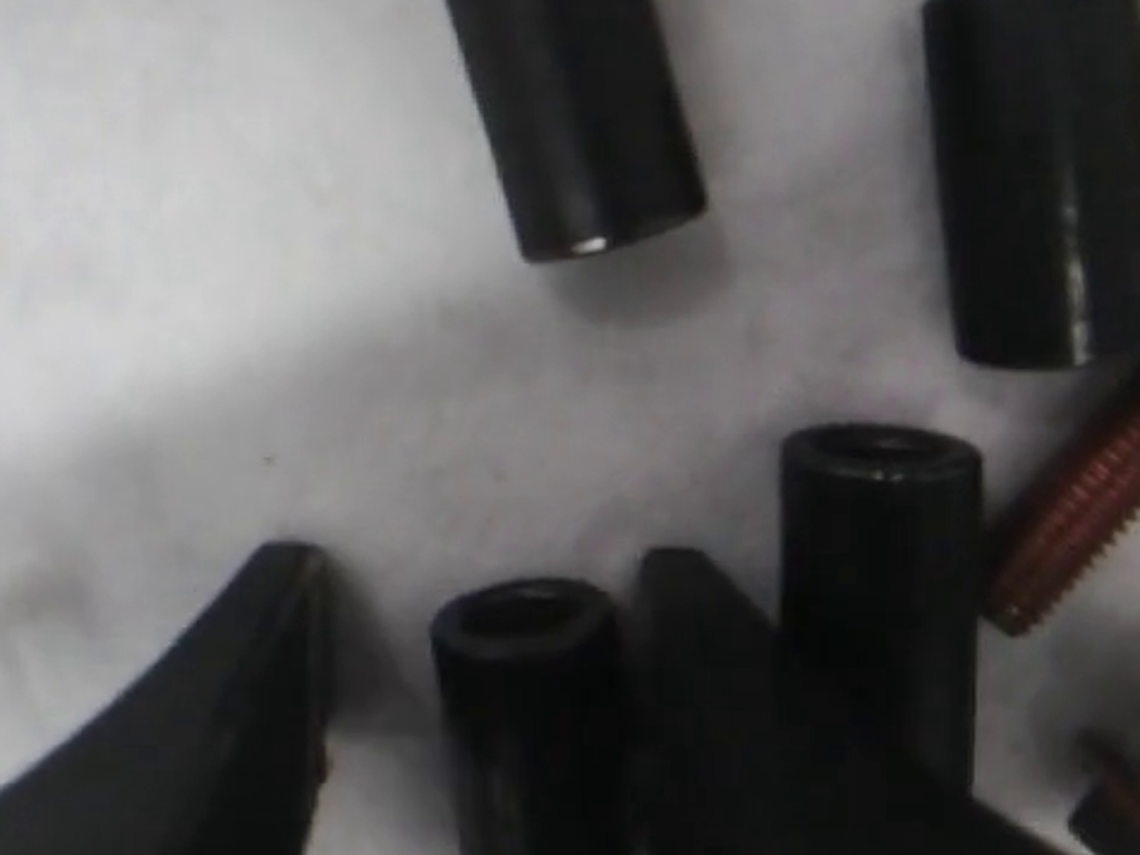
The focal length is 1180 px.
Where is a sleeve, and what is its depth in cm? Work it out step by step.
Pixel: (525, 748)
Edge pixels: (454, 771), (631, 752)
Size in the image = √((631 − 454)² + (771 − 752)²) = 178 px
Real size ≈ 1.6 cm
Distance = focal length × real size ÷ size in the image = 1180 × 1.6 ÷ 178 = 10.6 cm
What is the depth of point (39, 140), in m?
0.107
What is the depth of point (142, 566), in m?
0.113
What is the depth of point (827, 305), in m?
0.110
